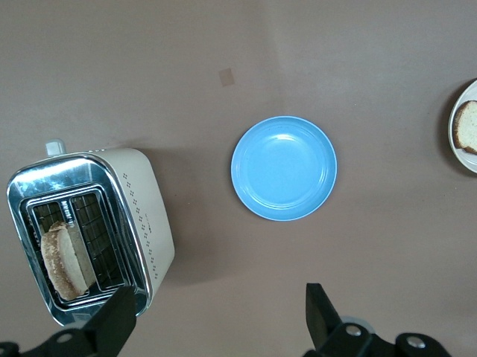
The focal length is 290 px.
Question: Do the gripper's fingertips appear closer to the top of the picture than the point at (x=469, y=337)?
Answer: Yes.

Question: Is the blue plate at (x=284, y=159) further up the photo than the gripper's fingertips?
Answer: Yes.

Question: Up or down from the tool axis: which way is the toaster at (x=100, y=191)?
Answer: Up.

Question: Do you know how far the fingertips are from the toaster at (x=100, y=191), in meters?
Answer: 0.283 m.

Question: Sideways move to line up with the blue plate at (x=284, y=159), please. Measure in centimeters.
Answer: Right by 9.3 cm.

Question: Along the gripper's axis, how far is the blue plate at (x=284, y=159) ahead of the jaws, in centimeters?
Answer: 39.7 cm.

